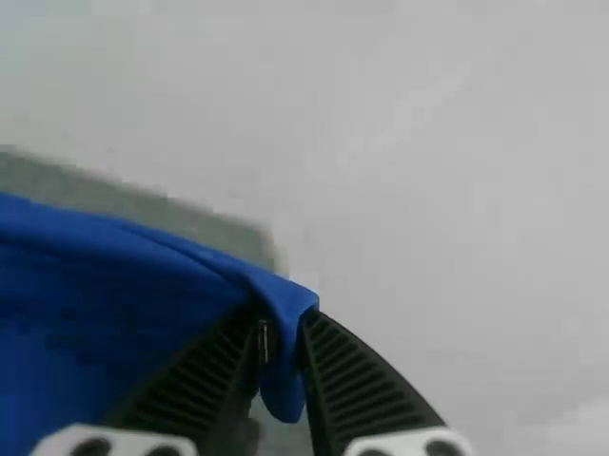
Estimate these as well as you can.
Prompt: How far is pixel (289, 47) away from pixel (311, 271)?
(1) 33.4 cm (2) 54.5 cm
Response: 1

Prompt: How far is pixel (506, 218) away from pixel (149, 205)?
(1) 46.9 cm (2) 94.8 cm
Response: 1

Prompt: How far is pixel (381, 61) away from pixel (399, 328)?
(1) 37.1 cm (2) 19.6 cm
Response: 1

